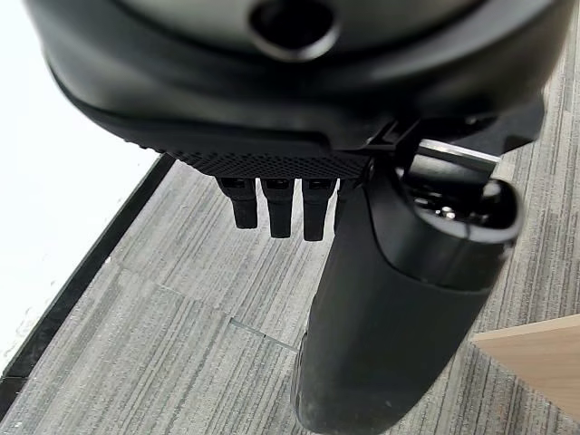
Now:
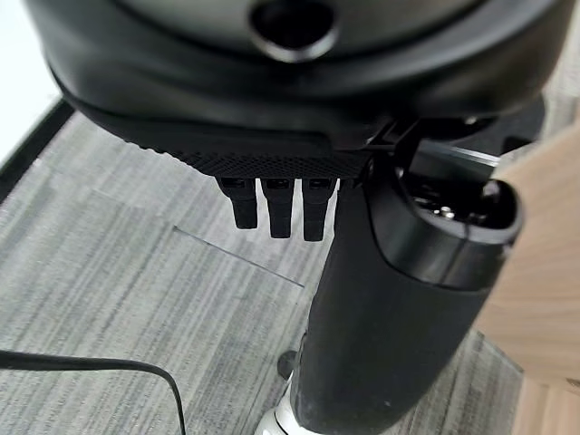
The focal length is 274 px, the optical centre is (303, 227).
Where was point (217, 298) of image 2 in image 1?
[276, 401]
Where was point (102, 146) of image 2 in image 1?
[166, 240]
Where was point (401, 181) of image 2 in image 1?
on the gripper
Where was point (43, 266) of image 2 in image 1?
[110, 366]
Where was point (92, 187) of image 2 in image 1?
[156, 281]
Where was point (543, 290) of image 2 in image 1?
out of view
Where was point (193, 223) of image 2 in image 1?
[249, 313]
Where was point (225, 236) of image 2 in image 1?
[281, 327]
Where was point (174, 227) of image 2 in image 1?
[231, 319]
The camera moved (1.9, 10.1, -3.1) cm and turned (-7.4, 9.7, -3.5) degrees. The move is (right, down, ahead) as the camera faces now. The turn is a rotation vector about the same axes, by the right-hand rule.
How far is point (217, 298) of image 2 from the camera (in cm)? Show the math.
In image 1: (276, 401)
Lens distortion: small
With the camera's turn undone = (276, 401) rotated by (7.4, -9.7, 3.5) degrees = (222, 356)
Disparity in y = 356 - 298 = 58 px
Pixels from centre = 356 - 227 = 129 px
Depth = (focal length · move down - pixels from centre · move ahead) / disparity = (274 · 10.1 - 129 · (-3.1)) / 58 = (2767.4 - (-399.9)) / 58 = 3167.3 / 58 = 54.6 cm
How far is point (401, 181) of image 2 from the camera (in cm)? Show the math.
In image 1: it moves with the camera, so can't triangulate
Estimated depth ≈ 6.2 cm
